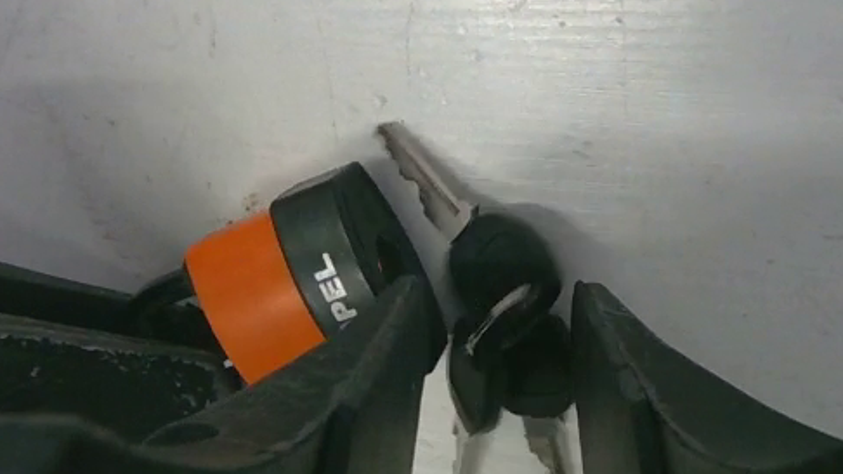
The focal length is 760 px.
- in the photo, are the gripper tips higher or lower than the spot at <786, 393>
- Higher.
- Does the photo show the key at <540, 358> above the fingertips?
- No.
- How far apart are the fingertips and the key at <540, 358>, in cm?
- Roughly 1.7 cm.
